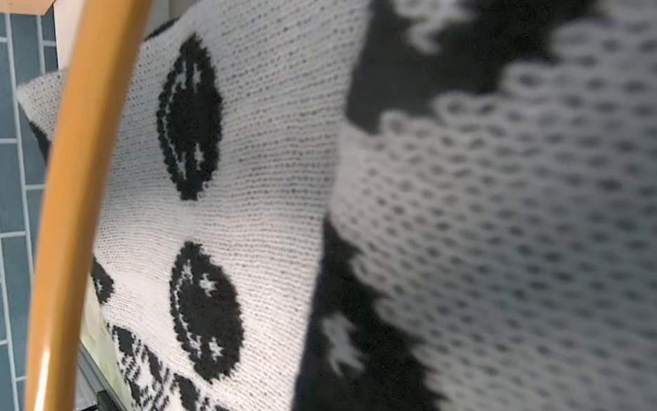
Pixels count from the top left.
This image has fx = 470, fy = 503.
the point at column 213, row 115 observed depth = 168 mm.
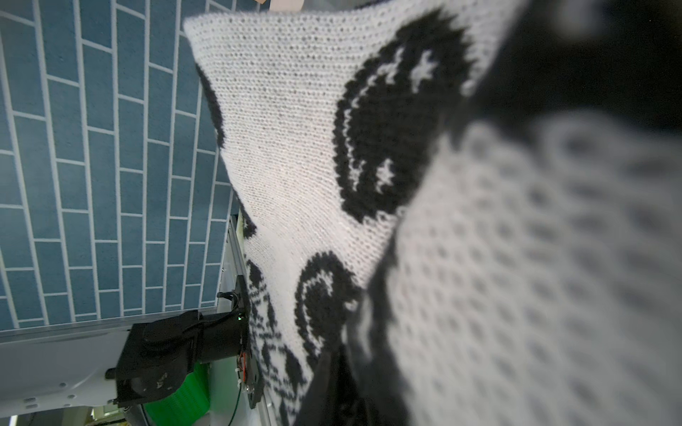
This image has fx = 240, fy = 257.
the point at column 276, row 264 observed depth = 157 mm.
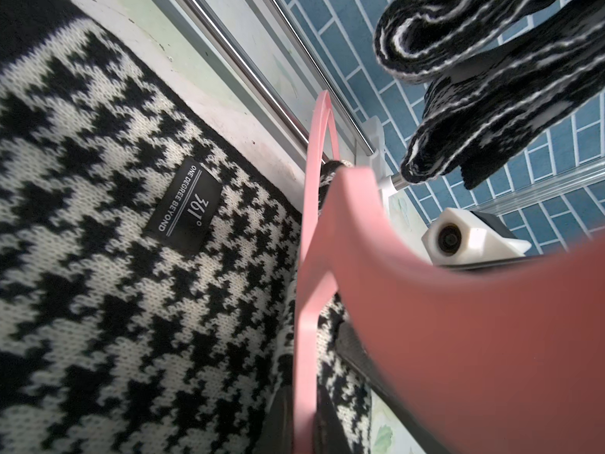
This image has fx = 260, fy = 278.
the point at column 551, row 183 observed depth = 610 mm.
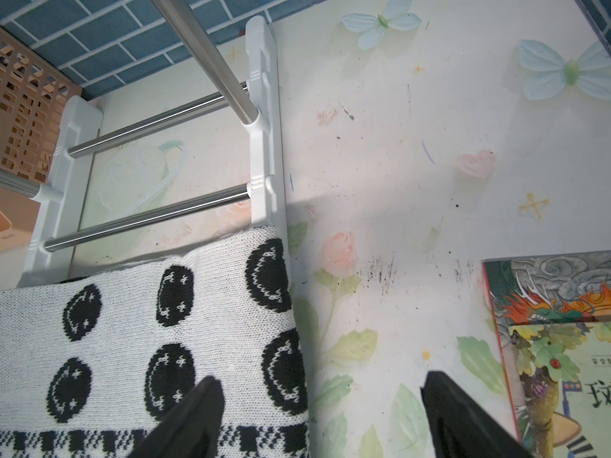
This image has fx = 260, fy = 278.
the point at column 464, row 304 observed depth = 242 mm.
